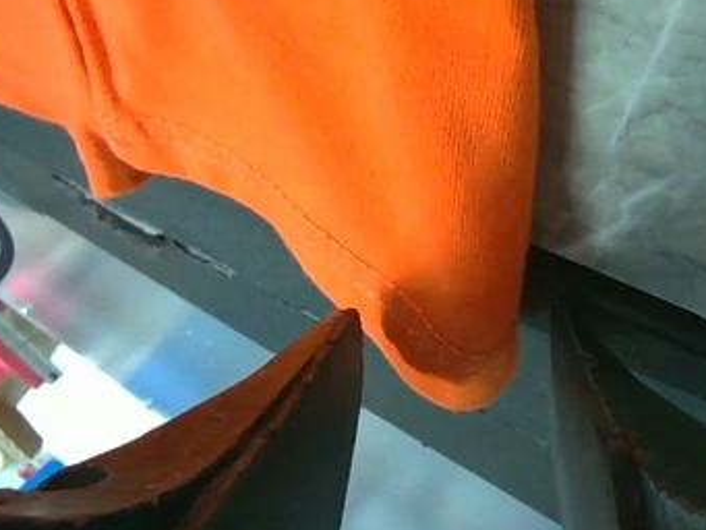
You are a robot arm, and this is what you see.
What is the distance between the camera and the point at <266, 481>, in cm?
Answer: about 8.9 centimetres
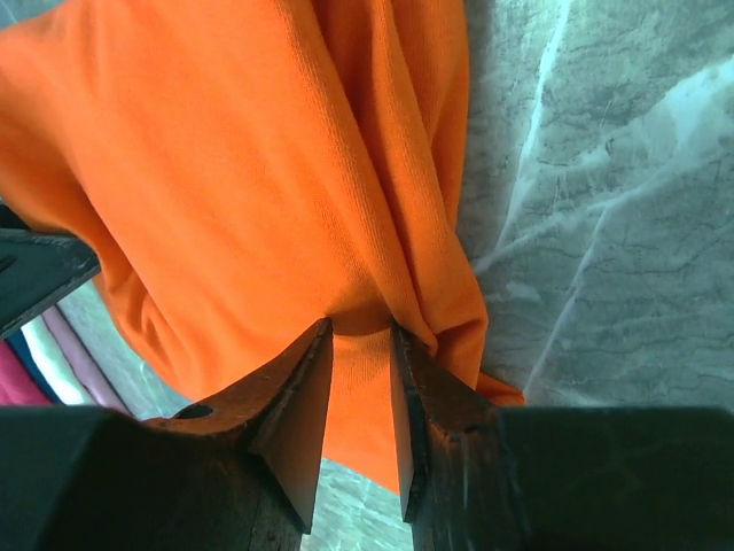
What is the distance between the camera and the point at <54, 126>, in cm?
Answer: about 17.7 centimetres
